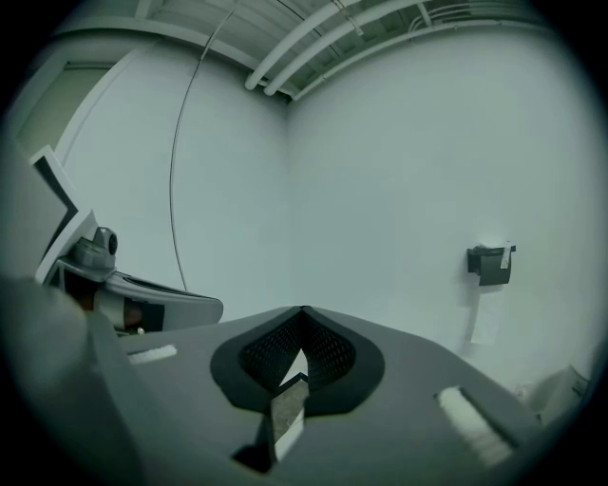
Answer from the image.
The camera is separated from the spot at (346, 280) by 77.3 centimetres.
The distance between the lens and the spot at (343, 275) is 78.5 centimetres.
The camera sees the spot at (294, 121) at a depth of 109.2 centimetres.
